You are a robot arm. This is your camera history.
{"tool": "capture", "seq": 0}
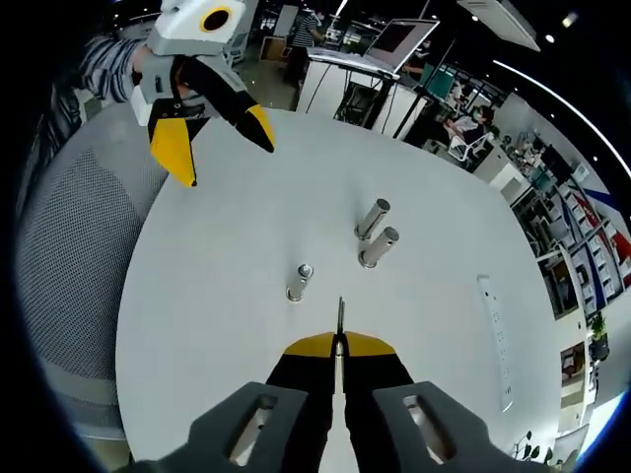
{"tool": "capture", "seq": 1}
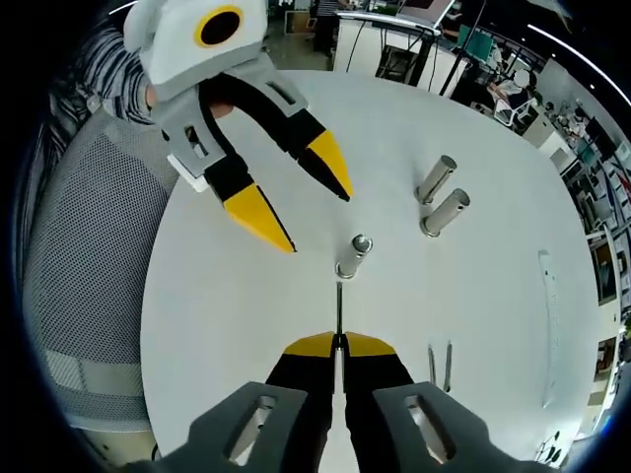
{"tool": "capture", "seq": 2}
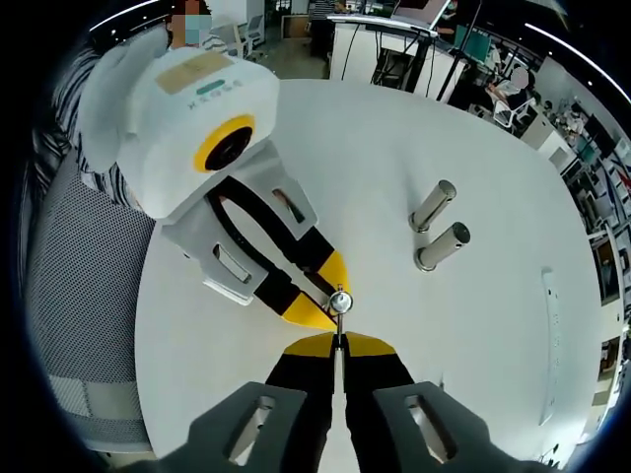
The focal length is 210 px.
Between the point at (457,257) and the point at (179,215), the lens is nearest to the point at (179,215).
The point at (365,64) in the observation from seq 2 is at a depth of 130.5cm.
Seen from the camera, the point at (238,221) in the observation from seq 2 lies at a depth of 19.8cm.
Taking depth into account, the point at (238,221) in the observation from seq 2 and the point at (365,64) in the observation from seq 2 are 192.3cm apart.
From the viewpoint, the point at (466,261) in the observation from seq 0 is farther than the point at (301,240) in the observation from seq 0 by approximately 8.9cm.
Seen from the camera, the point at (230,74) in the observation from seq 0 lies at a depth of 13.5cm.
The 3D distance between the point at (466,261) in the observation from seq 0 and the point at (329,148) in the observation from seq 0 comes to 36.3cm.
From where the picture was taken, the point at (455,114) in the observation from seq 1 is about 35.1cm away.
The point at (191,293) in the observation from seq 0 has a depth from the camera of 18.2cm.
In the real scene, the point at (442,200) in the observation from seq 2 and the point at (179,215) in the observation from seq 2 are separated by 19.3cm, point to point.
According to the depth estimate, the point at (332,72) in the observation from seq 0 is 142.1cm from the camera.
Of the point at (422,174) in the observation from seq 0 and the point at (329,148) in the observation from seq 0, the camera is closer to the point at (329,148) in the observation from seq 0.
